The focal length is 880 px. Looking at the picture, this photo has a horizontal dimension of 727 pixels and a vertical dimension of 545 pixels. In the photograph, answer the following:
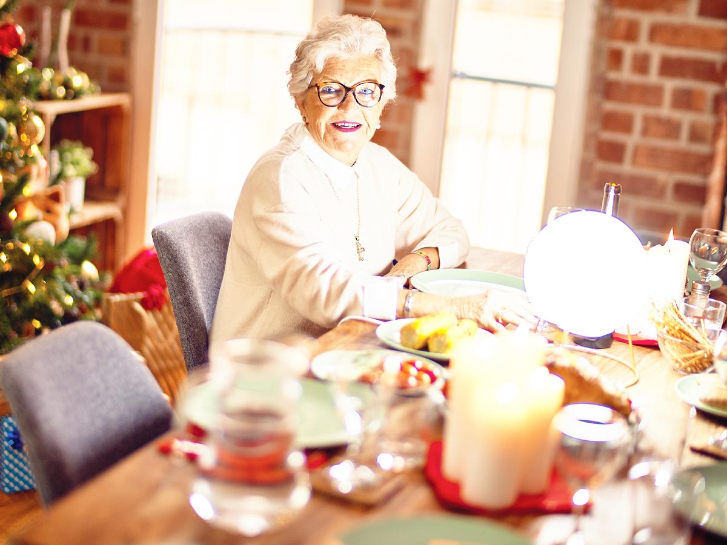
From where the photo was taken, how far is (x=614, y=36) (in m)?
2.95

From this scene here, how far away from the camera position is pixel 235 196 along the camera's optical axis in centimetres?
375

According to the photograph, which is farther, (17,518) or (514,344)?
(17,518)

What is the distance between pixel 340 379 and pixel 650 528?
0.38 meters

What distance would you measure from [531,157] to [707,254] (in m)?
1.37

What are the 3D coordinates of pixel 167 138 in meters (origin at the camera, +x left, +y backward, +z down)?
(0.83, -3.72, -0.57)

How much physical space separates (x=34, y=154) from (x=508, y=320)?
184cm

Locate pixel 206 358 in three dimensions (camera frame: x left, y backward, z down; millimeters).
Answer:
(350, -1950, 192)

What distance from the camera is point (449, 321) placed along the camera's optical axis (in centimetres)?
153

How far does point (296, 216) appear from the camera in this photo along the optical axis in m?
1.83

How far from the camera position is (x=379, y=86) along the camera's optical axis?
6.93 feet

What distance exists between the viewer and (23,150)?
110 inches

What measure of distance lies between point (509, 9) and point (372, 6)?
495 mm

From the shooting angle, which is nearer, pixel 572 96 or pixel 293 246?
pixel 293 246

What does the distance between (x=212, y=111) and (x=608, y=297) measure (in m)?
2.57

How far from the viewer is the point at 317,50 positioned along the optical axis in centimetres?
201

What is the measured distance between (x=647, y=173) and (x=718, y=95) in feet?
1.09

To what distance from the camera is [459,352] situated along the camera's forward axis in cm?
103

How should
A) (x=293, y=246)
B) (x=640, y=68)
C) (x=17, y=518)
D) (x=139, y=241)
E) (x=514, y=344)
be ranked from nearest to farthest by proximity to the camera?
(x=514, y=344) → (x=293, y=246) → (x=17, y=518) → (x=640, y=68) → (x=139, y=241)

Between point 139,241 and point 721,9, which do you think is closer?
point 721,9

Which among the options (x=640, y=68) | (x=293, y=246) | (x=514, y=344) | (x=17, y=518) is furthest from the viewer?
(x=640, y=68)

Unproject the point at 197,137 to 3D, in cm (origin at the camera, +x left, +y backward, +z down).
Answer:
(71, -371, -57)

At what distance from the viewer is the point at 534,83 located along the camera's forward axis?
10.5 feet
